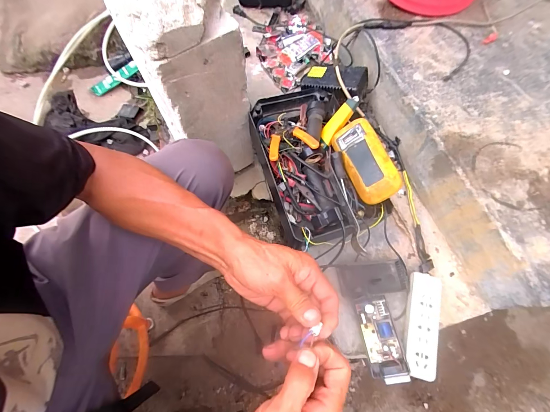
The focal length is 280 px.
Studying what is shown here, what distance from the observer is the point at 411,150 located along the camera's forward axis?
0.640 m

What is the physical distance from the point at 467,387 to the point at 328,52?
965 millimetres

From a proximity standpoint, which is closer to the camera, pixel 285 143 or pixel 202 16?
pixel 202 16

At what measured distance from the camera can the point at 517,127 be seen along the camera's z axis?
571mm

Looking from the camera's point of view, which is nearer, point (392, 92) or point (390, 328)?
point (390, 328)

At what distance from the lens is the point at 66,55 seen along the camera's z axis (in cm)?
116.5

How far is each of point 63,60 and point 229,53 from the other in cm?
110.7

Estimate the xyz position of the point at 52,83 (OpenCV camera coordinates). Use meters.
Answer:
(-0.940, -0.515, 1.169)

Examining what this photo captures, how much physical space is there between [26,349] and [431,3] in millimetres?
1018

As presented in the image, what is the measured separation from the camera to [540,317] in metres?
0.781

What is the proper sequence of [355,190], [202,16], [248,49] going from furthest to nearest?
[248,49]
[355,190]
[202,16]

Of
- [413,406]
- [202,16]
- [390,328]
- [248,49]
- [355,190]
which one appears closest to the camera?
[202,16]

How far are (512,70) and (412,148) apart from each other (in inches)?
11.72

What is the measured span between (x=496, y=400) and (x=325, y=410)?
0.744m

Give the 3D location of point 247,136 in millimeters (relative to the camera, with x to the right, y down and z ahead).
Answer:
(-70, -174, 692)

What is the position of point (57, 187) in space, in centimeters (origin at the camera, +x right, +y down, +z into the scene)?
(-22.8, -1.9, 29.1)

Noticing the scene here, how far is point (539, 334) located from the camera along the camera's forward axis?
2.501ft

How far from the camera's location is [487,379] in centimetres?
70.7

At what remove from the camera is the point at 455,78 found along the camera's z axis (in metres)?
0.628

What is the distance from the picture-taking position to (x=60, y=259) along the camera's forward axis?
412 mm

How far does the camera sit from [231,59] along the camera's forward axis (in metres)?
0.494

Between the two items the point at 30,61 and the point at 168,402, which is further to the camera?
the point at 30,61

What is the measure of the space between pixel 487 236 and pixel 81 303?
2.288 feet
